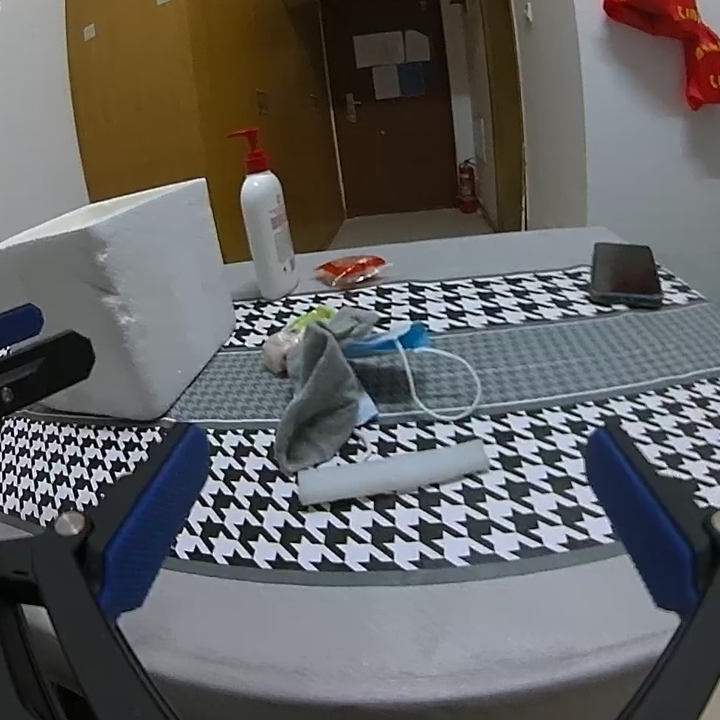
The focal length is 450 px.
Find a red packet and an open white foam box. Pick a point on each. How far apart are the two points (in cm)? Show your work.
Red packet: at (350, 270), depth ≈ 51.9 cm
Open white foam box: at (114, 302), depth ≈ 27.5 cm
Offset in the image plane ≈ 15.0 cm
Depth offset = 51.9 - 27.5 = 24.4 cm
Distance = sqrt(offset in the image plane^2 + depth offset^2) = sqrt(15.0^2 + 24.4^2) = 28.6 cm
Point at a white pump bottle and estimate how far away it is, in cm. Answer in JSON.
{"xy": [267, 228], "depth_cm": 49.0}
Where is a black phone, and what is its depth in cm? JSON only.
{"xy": [624, 272], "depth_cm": 44.9}
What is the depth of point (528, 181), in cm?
209.4
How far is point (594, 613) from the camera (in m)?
0.15
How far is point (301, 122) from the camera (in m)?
2.80
